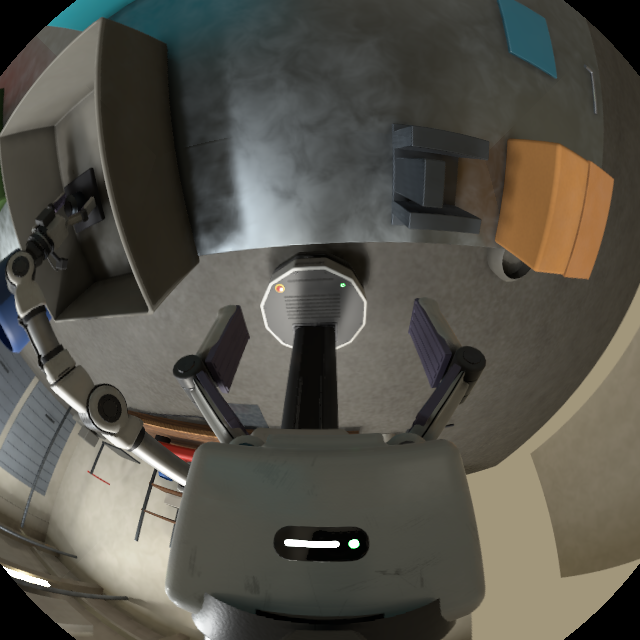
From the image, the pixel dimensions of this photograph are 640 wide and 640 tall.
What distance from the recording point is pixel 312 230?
407 millimetres

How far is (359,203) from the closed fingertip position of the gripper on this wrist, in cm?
31.4

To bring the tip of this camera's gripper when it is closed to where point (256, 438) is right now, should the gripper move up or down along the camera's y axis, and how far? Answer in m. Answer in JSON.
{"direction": "down", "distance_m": 0.038}

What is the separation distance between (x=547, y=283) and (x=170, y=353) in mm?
3257

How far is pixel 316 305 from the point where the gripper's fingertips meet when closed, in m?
1.09

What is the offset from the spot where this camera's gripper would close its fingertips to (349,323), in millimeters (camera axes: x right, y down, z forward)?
(153, 20, 1149)

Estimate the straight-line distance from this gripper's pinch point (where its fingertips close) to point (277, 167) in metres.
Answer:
0.33

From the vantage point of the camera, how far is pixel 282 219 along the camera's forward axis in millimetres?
395

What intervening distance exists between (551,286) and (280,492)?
2.33m

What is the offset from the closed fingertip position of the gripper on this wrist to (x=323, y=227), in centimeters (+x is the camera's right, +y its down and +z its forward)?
(0.2, -16.0, 26.7)

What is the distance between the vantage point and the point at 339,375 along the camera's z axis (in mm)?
1938

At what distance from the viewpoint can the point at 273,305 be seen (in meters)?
1.23

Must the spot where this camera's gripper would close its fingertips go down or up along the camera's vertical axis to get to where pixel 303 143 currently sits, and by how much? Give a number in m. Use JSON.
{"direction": "up", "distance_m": 0.279}

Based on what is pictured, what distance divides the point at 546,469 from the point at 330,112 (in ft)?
27.18

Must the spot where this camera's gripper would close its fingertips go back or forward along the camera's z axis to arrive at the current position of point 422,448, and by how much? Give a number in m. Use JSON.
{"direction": "back", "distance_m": 0.087}

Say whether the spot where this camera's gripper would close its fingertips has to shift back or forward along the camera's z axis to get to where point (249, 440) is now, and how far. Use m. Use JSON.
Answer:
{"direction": "back", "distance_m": 0.070}

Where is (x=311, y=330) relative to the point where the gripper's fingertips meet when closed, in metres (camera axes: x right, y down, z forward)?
(-0.048, 0.056, 1.121)

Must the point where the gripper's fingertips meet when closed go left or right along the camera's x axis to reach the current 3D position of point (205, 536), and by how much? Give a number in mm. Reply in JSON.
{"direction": "left", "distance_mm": 29}

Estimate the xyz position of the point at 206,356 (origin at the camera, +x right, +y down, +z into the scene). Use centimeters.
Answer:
(-5.2, 1.7, 10.3)

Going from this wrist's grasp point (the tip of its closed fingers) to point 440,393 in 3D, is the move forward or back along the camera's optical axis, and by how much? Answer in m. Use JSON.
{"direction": "back", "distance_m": 0.060}
